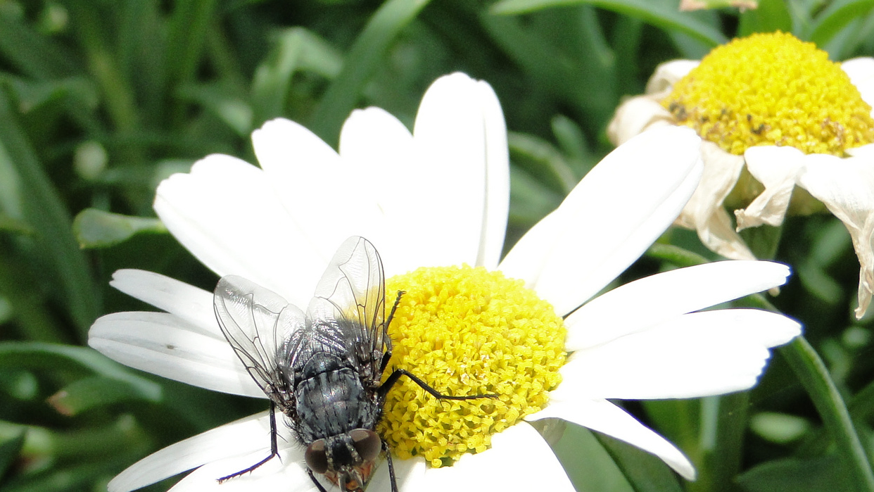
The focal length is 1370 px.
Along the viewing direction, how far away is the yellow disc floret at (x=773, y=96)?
about 0.087m
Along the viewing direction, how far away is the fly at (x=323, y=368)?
about 0.085m
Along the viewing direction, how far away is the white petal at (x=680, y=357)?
about 0.074m
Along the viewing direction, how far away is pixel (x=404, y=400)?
about 0.082m
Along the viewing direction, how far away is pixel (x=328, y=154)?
about 0.091m
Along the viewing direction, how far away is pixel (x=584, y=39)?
about 0.120m
